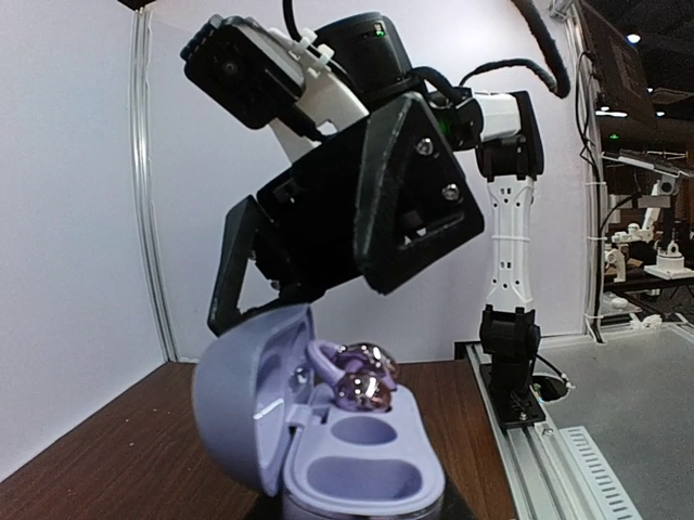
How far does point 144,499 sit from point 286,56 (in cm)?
49.1

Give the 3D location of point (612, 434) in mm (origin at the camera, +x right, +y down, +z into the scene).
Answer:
(339, 217, 369)

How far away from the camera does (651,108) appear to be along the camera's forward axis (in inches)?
23.08

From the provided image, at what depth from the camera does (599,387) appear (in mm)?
487

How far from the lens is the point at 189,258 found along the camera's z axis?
31.88 inches

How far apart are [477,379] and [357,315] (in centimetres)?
28.3

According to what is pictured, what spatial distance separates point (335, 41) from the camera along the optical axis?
0.644 feet

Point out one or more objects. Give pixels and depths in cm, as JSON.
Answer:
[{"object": "open lavender charging case", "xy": [358, 477], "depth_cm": 5.8}]

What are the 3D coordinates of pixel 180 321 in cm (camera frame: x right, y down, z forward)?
(-44.5, 12.7, 84.6)

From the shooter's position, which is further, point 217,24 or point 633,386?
point 633,386

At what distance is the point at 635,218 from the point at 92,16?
1644 mm

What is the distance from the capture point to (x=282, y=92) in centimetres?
14.1

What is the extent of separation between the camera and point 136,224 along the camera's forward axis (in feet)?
2.551

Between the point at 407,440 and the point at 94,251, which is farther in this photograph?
the point at 94,251

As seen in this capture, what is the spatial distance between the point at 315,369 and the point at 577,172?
75.4 cm

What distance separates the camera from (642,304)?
80.9 cm

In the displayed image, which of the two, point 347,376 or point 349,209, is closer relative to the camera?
point 347,376

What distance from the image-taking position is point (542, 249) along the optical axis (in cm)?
68.0
